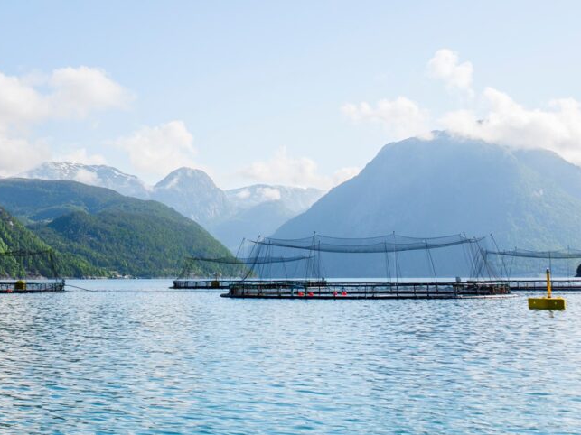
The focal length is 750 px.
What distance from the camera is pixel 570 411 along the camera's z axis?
25.7 metres

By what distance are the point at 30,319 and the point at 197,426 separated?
5041cm

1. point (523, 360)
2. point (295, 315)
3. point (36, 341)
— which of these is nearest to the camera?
point (523, 360)

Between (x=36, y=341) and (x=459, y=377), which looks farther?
(x=36, y=341)

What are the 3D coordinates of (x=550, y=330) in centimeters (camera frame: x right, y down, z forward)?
(1871, 823, 5628)

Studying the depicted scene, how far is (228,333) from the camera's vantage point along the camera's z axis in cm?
5422

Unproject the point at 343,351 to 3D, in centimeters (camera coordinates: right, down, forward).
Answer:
(296, 759, 4265)

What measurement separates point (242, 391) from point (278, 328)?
30521mm

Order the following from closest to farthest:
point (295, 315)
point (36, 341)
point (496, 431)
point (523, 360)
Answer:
point (496, 431) → point (523, 360) → point (36, 341) → point (295, 315)

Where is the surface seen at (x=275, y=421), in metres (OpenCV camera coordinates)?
(-0.50, 6.43, 23.60)

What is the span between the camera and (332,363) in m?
37.6

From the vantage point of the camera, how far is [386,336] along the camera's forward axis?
52.2 metres

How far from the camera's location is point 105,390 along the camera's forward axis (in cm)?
2869

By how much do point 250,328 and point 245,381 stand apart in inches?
1098

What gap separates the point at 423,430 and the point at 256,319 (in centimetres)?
4715

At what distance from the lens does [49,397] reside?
26.8 meters

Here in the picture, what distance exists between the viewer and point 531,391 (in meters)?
29.4

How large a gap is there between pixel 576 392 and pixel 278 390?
11.1m

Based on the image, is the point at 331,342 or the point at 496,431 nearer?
the point at 496,431

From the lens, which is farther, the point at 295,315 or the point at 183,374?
the point at 295,315

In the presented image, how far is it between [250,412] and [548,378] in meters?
14.4

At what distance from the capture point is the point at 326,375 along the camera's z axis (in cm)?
3315

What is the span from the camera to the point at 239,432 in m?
21.9
